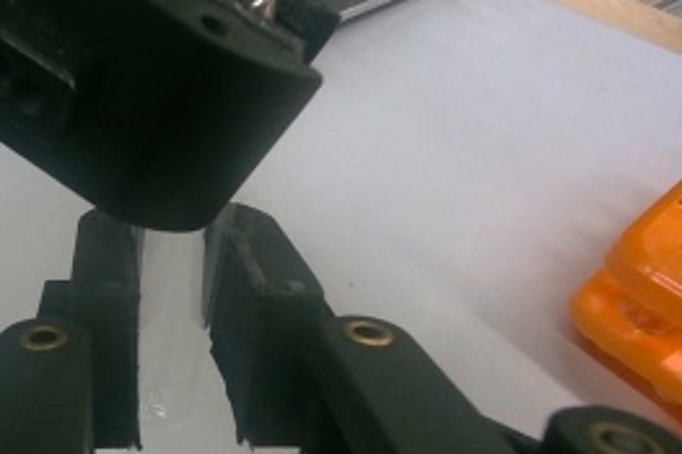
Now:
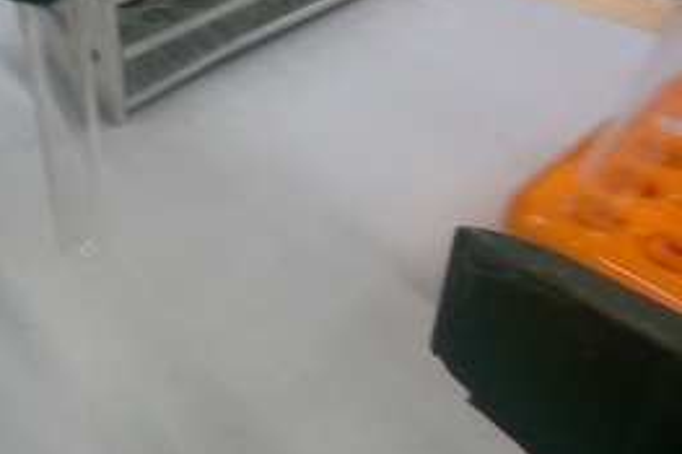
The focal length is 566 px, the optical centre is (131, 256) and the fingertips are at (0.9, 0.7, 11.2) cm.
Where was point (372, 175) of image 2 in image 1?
[436, 195]
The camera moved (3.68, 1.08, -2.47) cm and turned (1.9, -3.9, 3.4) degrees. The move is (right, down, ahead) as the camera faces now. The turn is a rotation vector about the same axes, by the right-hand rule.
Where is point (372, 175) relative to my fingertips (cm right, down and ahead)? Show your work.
Same point in image 1: (436, 195)
Lens distortion: small
Corrected for the turn = (436, 195) rotated by (-1.9, 3.9, -3.4) degrees = (483, 192)
Shift in x = 483 - 372 = 111 px
Pixels from centre = 483 - 131 = 352 px
Depth = (focal length * move right - pixels from centre * move ahead) / shift = (566 * 3.68 - 352 * (-2.47)) / 111 = (2082.88 - (-869.44)) / 111 = 2952.32 / 111 = 26.6 cm
Right of the camera = (x - centre x) * depth / focal length = (372 - 131) * 26.6 / 566 = 11.3 cm
Down from the camera = (y - centre y) * depth / focal length = (175 - 256) * 26.6 / 566 = -3.8 cm
From the fingertips = (right, down, depth) - fingertips = (11.3, -3.8, 26.6) - (0.9, 0.7, 11.2) = (10.4, -4.5, 15.4) cm
If I closed now, would that point be between the fingertips? no
